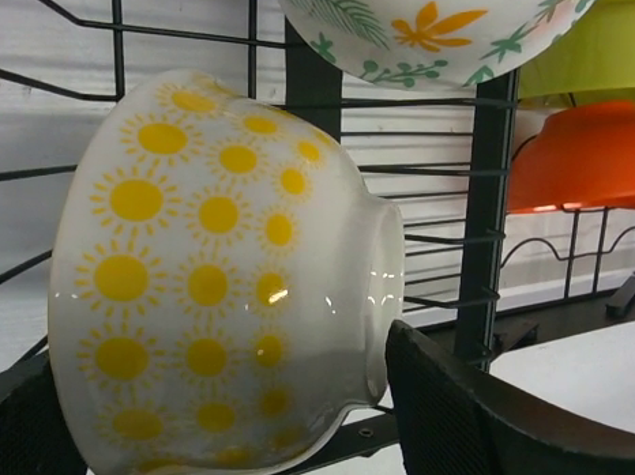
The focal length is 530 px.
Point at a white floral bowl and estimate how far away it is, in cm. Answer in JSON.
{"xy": [408, 11], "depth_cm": 14.6}
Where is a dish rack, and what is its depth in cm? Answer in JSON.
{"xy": [314, 85], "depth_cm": 23.3}
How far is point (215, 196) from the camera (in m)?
0.107
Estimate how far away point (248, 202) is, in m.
0.109
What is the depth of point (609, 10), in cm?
26.7
